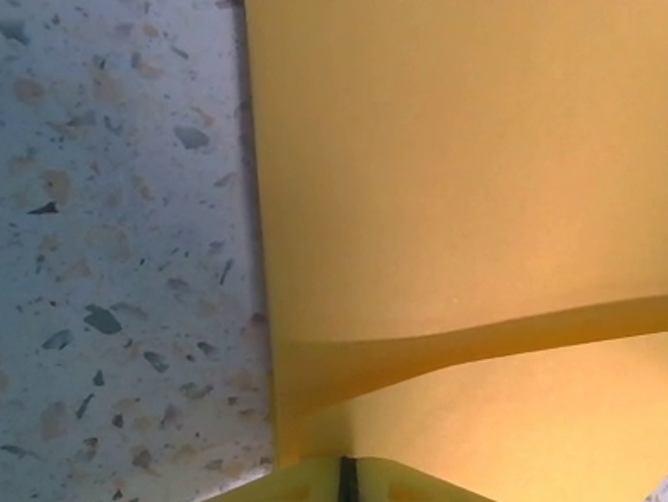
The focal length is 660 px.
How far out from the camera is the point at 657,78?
115mm

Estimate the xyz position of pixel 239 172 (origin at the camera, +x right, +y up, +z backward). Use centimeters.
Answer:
(-1.3, 1.1, -8.9)

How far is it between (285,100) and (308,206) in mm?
15

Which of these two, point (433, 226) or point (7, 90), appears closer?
point (7, 90)

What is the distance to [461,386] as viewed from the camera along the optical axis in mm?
111

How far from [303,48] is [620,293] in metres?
0.075

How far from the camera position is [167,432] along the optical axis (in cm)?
9.3

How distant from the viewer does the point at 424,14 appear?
3.69 inches

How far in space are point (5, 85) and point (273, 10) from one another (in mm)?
34

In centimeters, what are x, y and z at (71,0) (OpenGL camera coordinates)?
(-3.0, 2.9, -7.6)

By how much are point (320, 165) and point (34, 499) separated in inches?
2.34

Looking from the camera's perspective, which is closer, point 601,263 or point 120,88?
point 120,88

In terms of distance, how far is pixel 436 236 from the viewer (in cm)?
10.3

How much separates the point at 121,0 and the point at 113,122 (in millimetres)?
14

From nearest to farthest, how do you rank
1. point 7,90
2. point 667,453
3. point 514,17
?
point 7,90 < point 514,17 < point 667,453

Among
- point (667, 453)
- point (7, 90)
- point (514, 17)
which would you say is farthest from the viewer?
point (667, 453)

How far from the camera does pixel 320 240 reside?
3.74 inches

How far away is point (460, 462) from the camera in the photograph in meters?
0.114

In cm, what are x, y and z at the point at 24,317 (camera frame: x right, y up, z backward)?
(-3.9, -0.8, -8.2)

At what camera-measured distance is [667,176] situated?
4.74 inches

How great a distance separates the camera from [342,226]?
0.096 meters

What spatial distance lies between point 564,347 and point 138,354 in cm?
7.4
